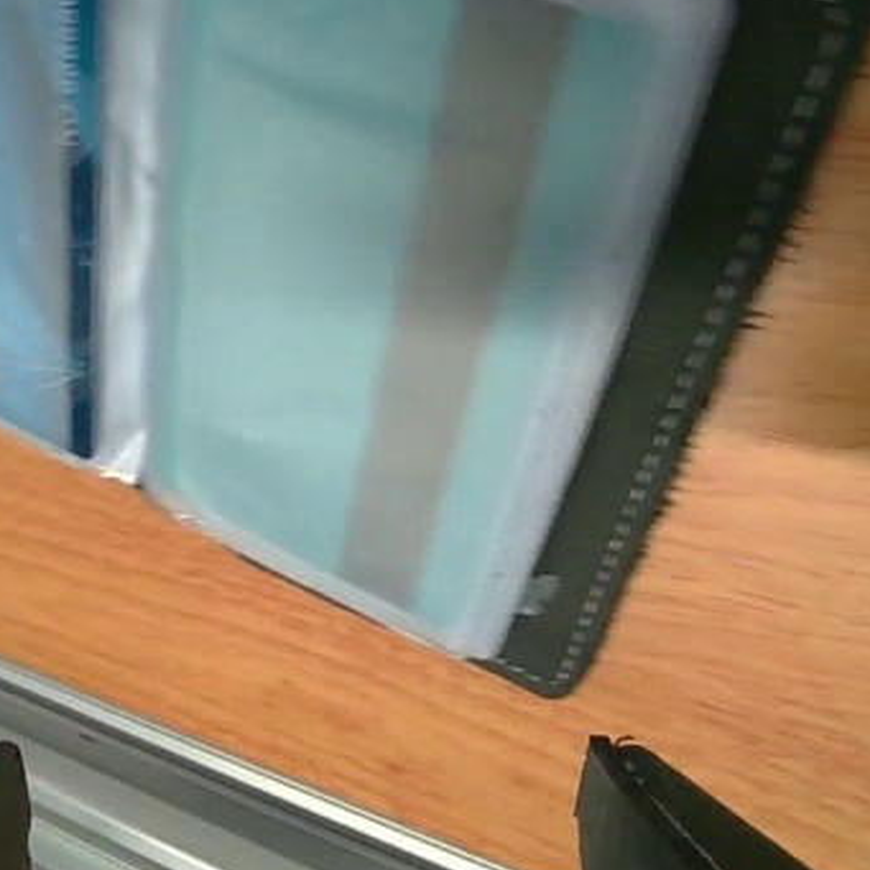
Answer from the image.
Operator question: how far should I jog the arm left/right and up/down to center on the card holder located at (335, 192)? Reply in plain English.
0.4 cm right and 4.6 cm up.

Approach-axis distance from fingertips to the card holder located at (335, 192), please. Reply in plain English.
Looks like 5.0 cm.

